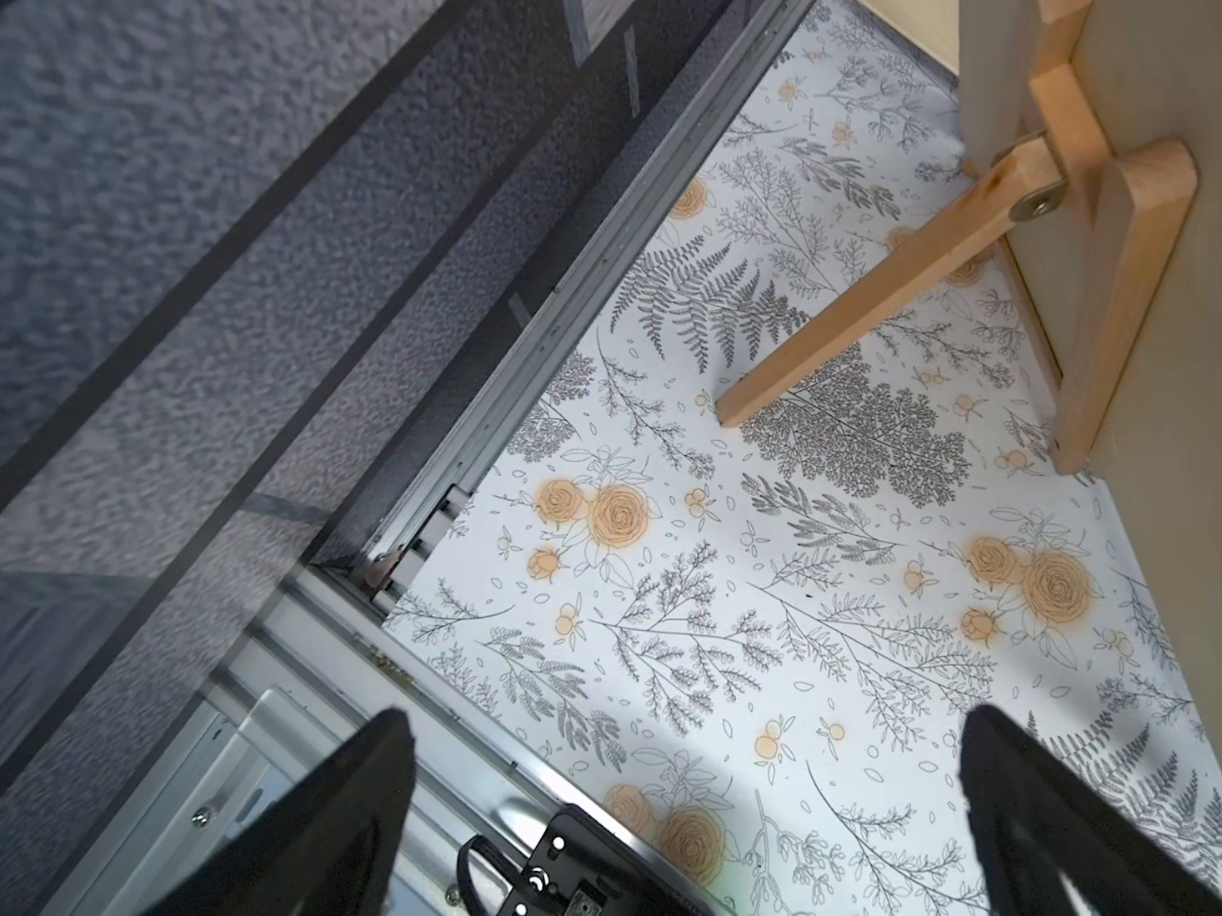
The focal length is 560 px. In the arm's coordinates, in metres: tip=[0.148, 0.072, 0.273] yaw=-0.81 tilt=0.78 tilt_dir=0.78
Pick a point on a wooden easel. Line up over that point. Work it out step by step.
Wooden easel: pixel (1131, 192)
Spot straight below the gripper: (688, 641)
Gap right in the picture ≈ 0.123 m
Gap up in the picture ≈ 0.119 m
Picture right, in the arm's axes = (cos(yaw), sin(yaw)) = (cos(-0.81), sin(-0.81)) = (0.689, -0.724)
Picture up, in the arm's axes = (-sin(yaw), cos(yaw)) = (0.724, 0.689)
Move = gap right · picture right + gap up · picture up = 0.123 · (0.689, -0.724) + 0.119 · (0.724, 0.689) = (0.171, -0.007) m
Target = tip + move = (0.148, 0.072) + (0.171, -0.007) = (0.319, 0.065) m
Length of the move = √(0.171² + (-0.007)²) = 0.171 m
Lined up to begin with (within 0.02 m)? 0.171 ≥ 0.02, so no
